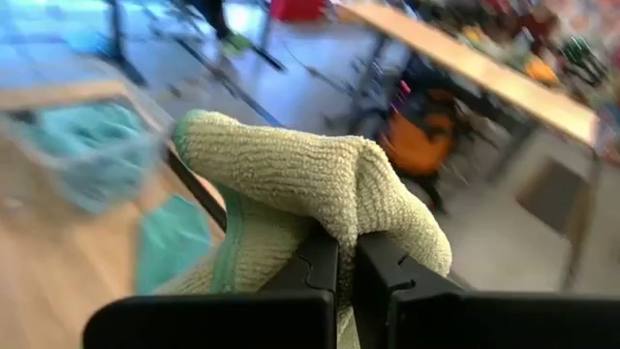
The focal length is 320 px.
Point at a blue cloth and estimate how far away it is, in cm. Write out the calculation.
Position in the image: (175, 236)
Edges: (137, 264), (205, 214)
Size in the image = sqrt((205 - 137)**2 + (264 - 214)**2) = 84 px
Physical size ~ 13.1 cm
Depth = focal length * physical size / size in the image = 320 * 13.1 / 84 = 49.9 cm
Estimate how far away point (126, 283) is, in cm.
44.7
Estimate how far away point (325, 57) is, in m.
3.755
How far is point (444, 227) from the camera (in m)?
2.102
